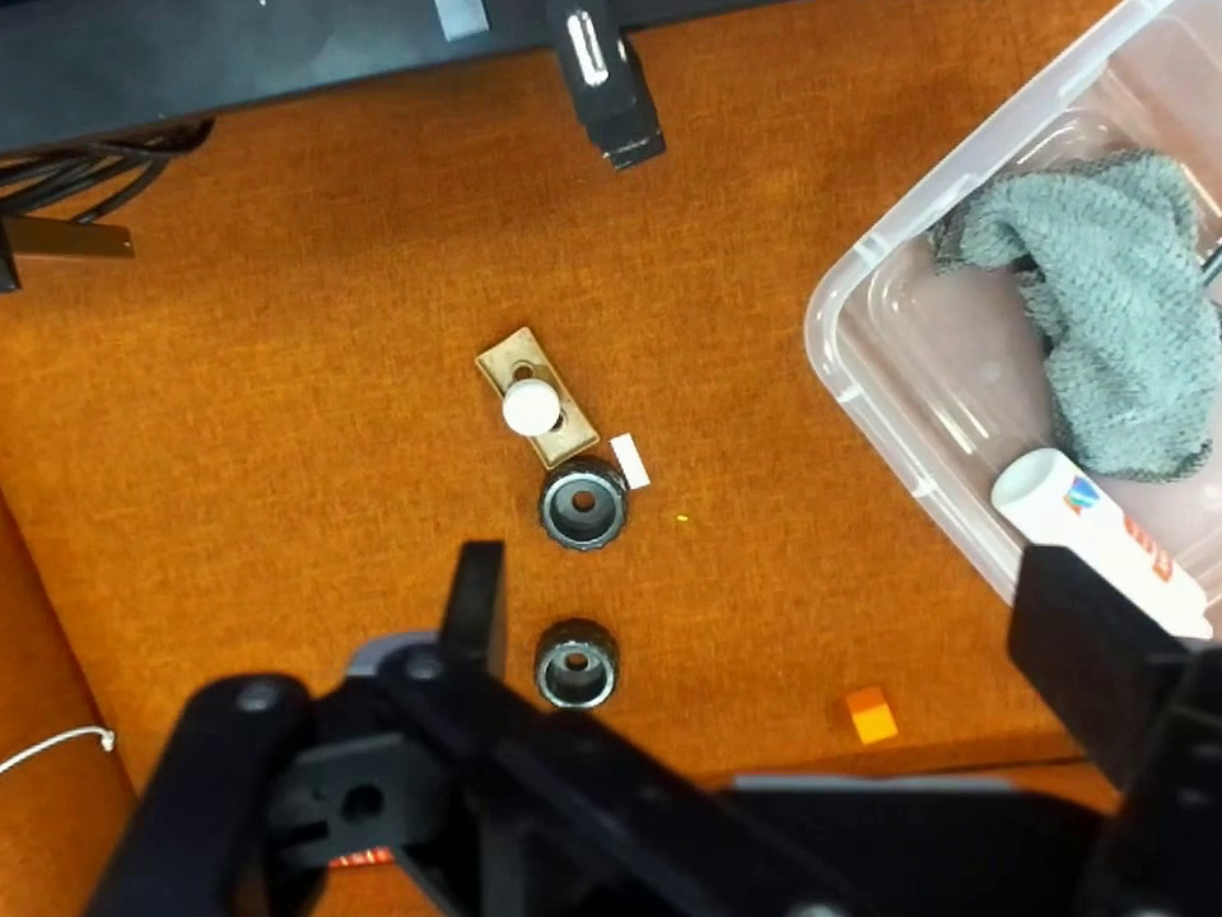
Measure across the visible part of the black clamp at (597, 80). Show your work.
True span ≈ 2.1 cm
Endpoints: (568, 91), (639, 65)
Span in the image = sqrt((639 - 568)^2 + (91 - 65)^2) = 76 px
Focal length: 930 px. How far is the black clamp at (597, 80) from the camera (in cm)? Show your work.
Distance = focal length * true span / span in the image = 930 * 2.1 / 76 = 25.7 cm
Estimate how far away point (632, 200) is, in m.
0.586
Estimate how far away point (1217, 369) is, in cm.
55.3
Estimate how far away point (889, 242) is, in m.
0.454
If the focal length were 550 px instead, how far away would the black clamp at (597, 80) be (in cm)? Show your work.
Distance = focal length * true span / span in the image = 550 * 2.1 / 76 = 15.2 cm
